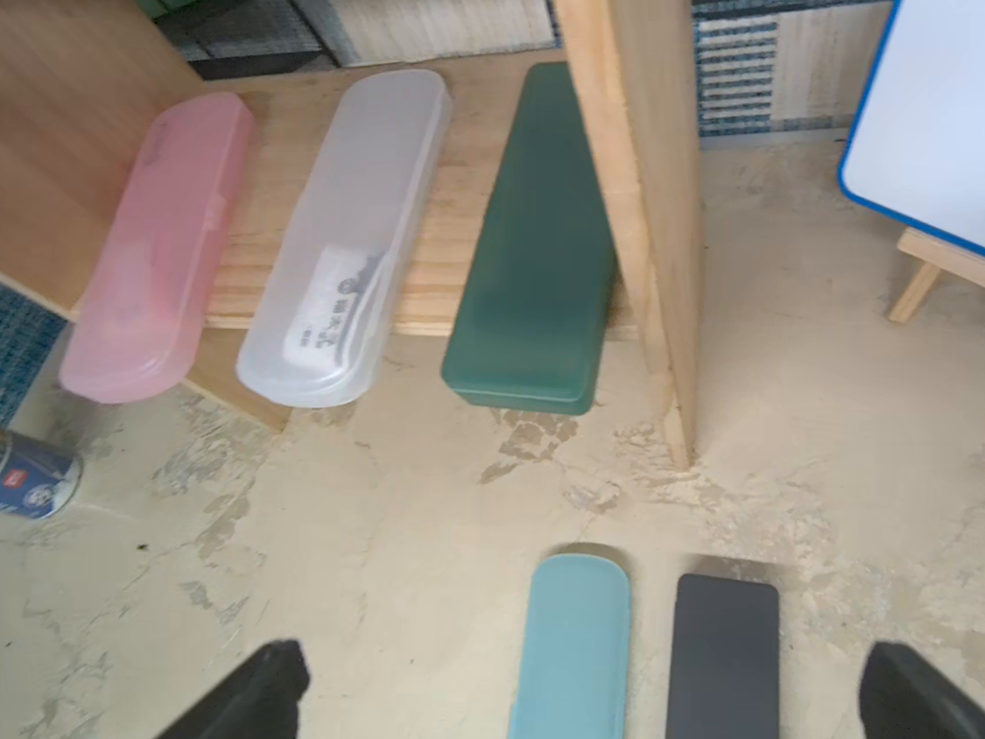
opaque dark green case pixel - (534, 235)
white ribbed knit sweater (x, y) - Can't see any white ribbed knit sweater
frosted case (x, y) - (348, 235)
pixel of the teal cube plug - Not in the image
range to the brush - No brush in view
